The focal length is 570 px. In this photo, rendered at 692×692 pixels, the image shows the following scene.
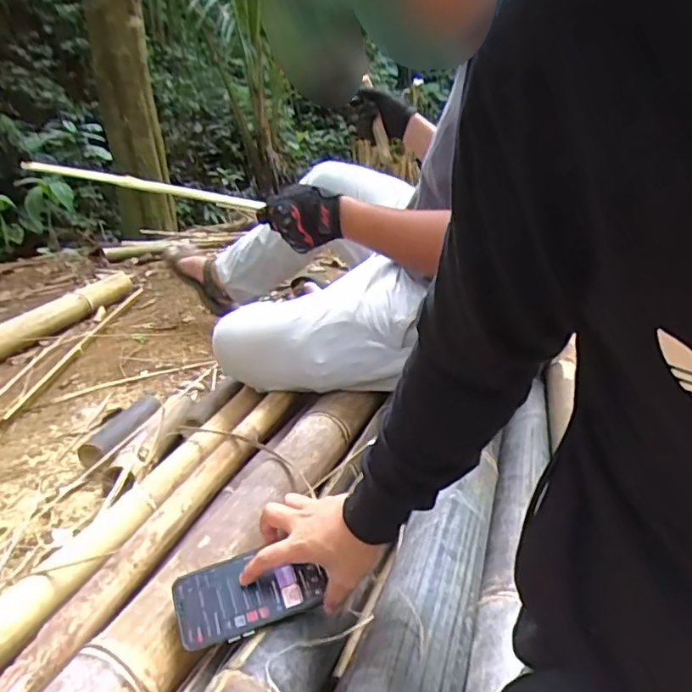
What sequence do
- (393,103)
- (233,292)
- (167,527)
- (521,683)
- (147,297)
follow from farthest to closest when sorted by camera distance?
(147,297) → (233,292) → (393,103) → (167,527) → (521,683)

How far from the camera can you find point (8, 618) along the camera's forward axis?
23.94 inches

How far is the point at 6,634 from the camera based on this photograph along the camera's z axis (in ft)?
1.95

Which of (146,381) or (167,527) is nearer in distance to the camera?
(167,527)

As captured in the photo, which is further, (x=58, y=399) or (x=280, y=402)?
(x=58, y=399)

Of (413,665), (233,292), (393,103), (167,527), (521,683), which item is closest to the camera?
(521,683)

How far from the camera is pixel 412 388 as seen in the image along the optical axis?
428 millimetres

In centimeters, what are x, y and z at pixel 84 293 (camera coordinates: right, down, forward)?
(-89.9, -17.9, 197.4)

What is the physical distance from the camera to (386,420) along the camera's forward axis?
480mm

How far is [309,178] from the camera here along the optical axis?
54.76 inches

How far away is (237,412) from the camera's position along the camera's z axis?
1066 mm

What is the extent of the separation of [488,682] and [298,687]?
16.7 cm

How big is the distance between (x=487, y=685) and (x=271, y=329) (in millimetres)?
662

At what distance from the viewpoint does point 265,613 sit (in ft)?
1.83

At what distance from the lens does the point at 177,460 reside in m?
0.91

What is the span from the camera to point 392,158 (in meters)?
1.34

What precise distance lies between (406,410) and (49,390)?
1.22 m

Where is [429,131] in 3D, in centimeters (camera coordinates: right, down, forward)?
(20.0, -51.4, 137.3)

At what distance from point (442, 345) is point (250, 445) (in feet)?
1.97

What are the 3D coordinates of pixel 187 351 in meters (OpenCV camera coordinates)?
(-0.428, 0.015, 1.553)

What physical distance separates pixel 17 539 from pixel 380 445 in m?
0.66

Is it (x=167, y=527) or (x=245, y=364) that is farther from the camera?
(x=245, y=364)

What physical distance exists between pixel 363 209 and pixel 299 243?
0.13m
